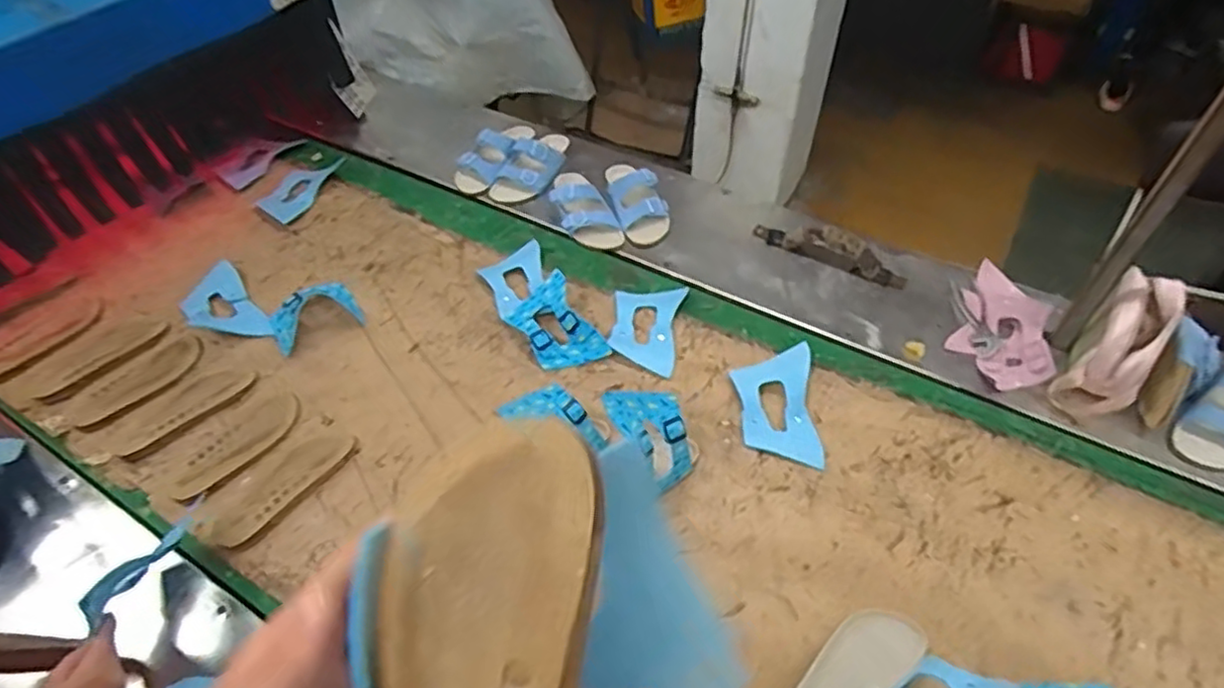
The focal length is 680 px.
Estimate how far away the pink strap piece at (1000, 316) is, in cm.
114.1
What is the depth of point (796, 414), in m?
0.994
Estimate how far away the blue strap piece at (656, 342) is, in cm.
114.5
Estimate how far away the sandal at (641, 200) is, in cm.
134.2
